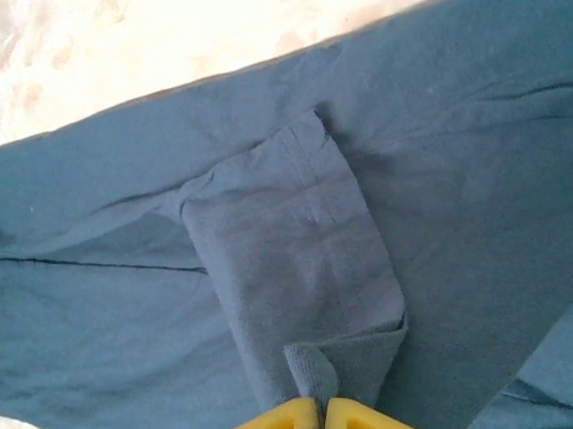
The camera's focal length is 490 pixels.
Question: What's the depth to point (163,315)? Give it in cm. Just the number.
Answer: 30.6

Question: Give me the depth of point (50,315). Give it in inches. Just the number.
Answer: 14.5

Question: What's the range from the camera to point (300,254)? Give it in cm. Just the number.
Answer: 25.0

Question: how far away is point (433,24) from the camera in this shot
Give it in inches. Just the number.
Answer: 8.7

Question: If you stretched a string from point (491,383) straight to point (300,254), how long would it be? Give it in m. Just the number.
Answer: 0.108

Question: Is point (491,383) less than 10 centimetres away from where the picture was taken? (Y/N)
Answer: N

